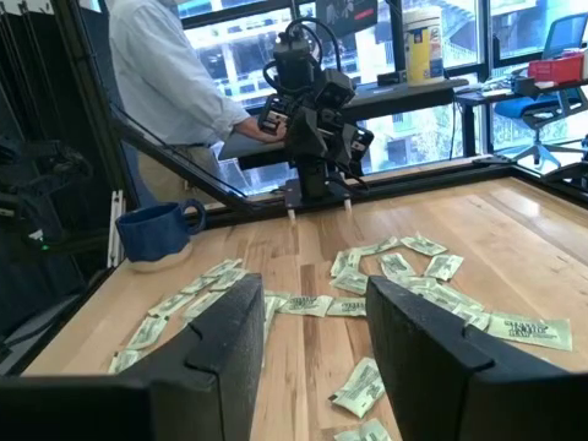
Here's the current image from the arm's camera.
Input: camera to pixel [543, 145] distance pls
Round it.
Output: 315 centimeters
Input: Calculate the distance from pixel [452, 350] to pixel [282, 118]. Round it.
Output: 54 centimeters
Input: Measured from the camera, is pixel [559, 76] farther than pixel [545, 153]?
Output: no
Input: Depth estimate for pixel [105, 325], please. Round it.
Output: 50 centimeters
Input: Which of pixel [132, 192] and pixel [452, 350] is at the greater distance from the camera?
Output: pixel [132, 192]
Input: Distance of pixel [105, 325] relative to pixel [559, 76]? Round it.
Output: 293 centimeters
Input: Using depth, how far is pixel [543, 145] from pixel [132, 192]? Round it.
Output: 333 centimeters
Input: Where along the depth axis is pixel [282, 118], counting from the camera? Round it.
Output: 58 centimeters
